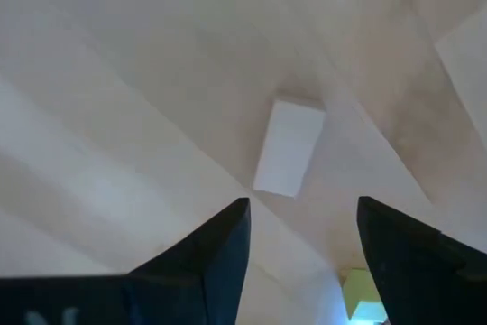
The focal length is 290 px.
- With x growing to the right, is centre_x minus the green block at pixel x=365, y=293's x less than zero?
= yes
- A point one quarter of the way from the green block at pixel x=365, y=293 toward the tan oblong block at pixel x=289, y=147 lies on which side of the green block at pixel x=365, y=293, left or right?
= left
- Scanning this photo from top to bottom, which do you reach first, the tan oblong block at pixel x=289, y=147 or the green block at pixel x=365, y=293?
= the tan oblong block
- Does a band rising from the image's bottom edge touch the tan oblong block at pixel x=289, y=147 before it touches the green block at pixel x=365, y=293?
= no
